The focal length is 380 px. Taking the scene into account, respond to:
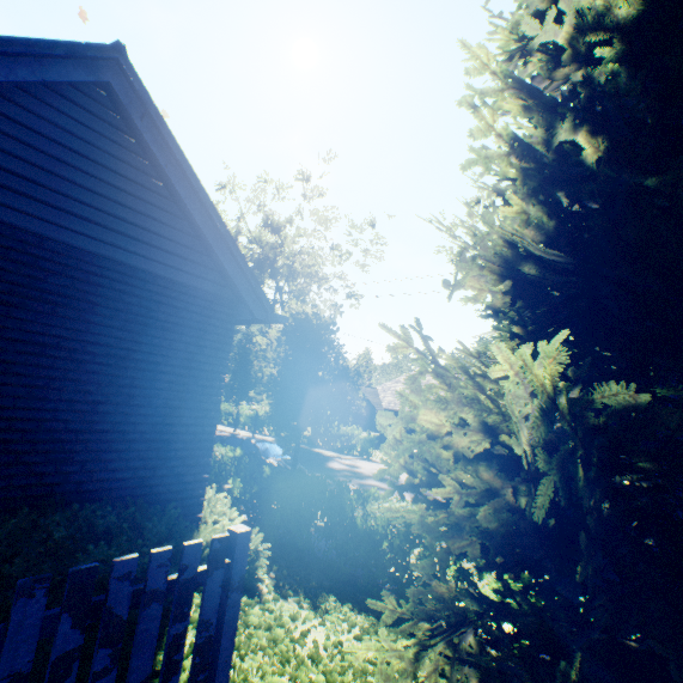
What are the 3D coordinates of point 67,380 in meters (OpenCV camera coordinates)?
(-3.18, 0.46, 4.33)

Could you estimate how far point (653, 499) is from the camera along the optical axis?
3222 mm

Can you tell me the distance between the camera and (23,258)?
157 inches

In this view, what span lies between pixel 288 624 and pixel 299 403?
306 inches

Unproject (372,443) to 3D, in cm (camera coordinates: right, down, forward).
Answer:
(207, 696, 2639)

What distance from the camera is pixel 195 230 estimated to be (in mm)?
5524

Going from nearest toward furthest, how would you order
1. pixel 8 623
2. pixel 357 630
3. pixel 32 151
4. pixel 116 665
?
pixel 8 623, pixel 116 665, pixel 32 151, pixel 357 630

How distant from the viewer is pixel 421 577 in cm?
492

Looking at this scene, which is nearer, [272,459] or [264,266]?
[272,459]

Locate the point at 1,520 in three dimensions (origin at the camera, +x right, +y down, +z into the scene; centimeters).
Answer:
(-340, 179, 372)

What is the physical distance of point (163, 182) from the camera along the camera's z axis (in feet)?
17.0

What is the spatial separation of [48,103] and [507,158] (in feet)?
16.9

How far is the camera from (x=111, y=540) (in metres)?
4.10

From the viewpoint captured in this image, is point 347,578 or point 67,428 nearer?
point 67,428

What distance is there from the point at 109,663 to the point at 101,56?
212 inches

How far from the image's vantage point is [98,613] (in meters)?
1.97

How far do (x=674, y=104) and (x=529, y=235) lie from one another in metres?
1.49

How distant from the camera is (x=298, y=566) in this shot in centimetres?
812

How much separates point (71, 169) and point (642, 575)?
21.3 feet

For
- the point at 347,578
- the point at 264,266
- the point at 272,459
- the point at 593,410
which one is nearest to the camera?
the point at 593,410

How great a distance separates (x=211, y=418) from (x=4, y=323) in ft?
9.32

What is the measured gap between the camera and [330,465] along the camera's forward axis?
2138 centimetres

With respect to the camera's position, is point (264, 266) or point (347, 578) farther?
point (264, 266)
